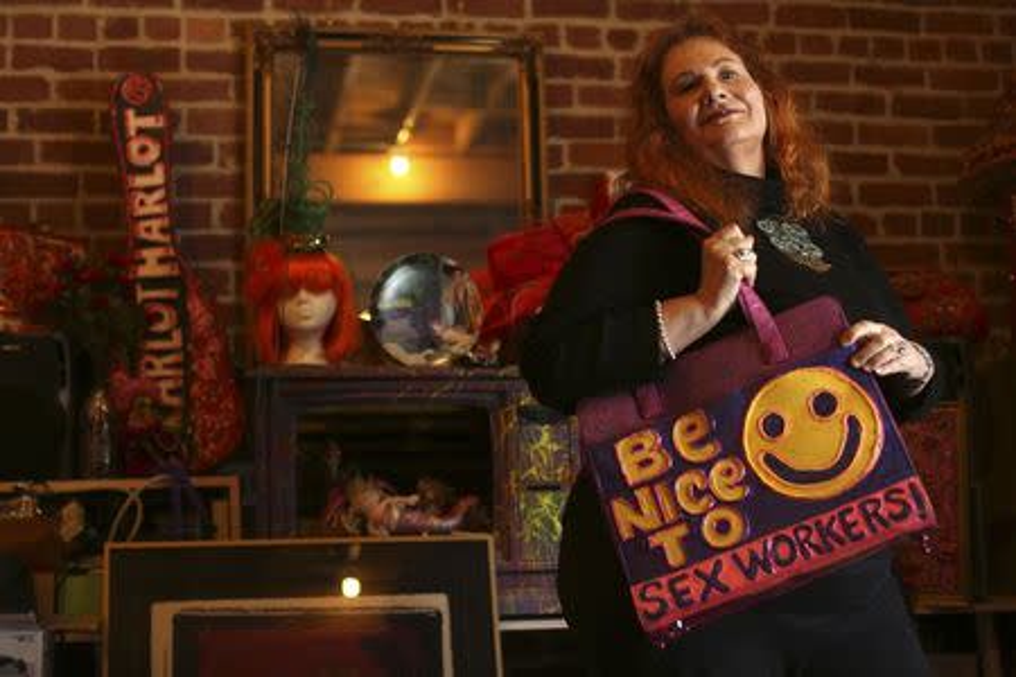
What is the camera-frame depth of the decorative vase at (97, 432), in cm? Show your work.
Edge pixels: (97, 387), (97, 477)
Physical span across the view ~ 18.4 cm
Span in pixels = 477 - 387 = 90 px
Focal length ~ 1540 px
Distance from the camera = focal length * physical span / span in pixels = 1540 * 18.4 / 90 = 314.8 cm
